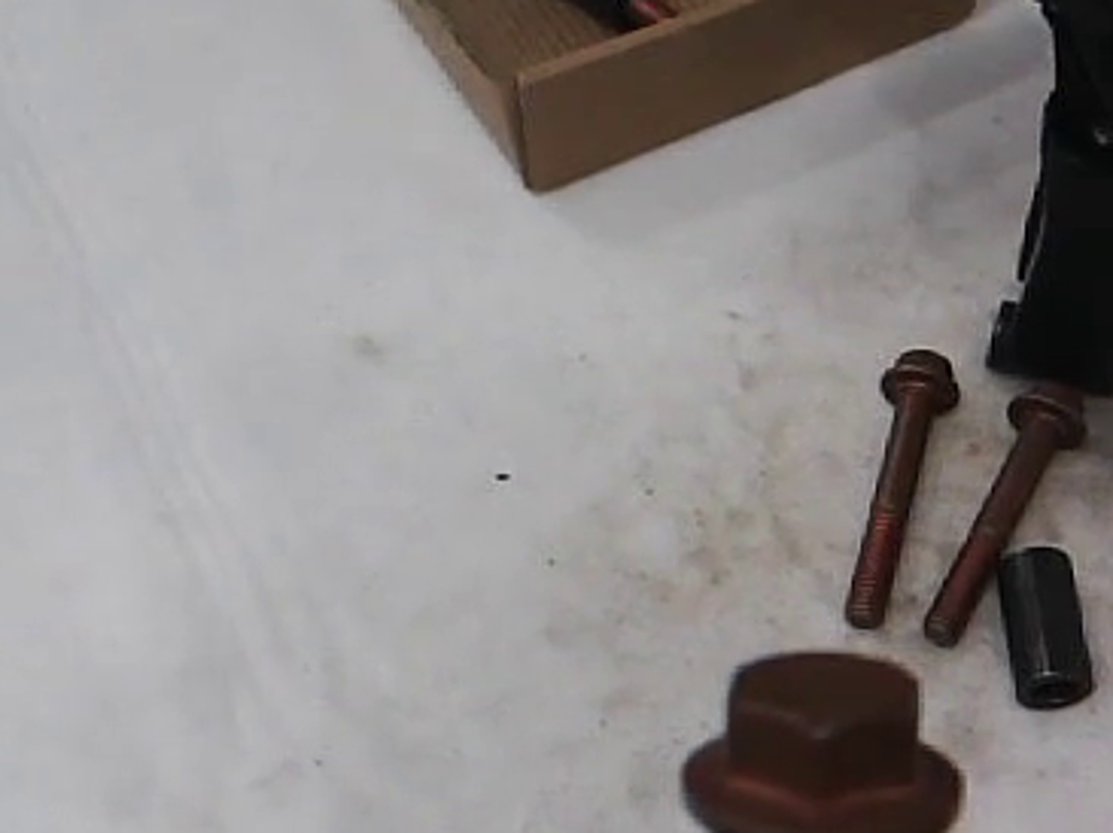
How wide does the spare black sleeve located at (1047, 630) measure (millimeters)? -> 18 mm
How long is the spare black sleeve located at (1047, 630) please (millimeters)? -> 37 mm
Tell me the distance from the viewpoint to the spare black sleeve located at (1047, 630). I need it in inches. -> 13 in
